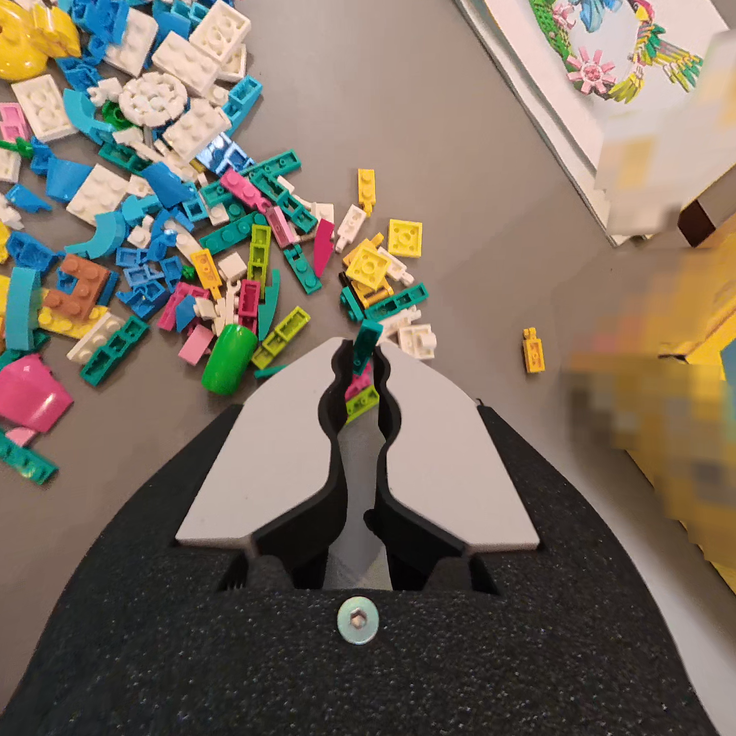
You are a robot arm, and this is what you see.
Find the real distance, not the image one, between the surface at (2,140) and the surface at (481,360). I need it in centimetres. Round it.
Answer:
roughly 24 centimetres
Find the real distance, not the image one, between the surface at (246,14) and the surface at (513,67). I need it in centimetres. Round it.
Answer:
roughly 14 centimetres
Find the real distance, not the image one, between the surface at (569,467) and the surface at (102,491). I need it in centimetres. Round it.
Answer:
roughly 22 centimetres
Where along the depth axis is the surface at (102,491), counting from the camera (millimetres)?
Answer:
Roughly 151 millimetres from the viewpoint.
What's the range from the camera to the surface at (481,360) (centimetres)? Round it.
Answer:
Around 18 centimetres.
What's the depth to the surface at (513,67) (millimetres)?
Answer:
191 millimetres.
